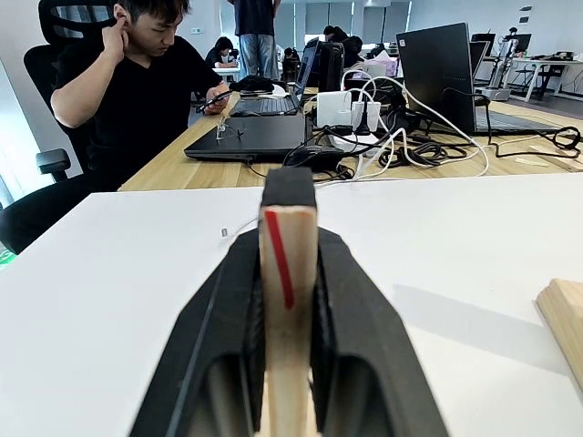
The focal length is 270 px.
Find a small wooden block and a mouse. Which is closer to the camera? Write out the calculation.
Small wooden block: pixel (559, 300), depth ~ 19.6 cm
Mouse: pixel (322, 158), depth ~ 48.3 cm
Comparison: 19.6 < 48.3
Closer: small wooden block
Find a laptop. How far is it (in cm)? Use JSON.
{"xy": [266, 106], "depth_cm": 105.3}
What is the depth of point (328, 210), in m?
0.357
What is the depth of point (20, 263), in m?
0.275
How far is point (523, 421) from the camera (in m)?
0.152
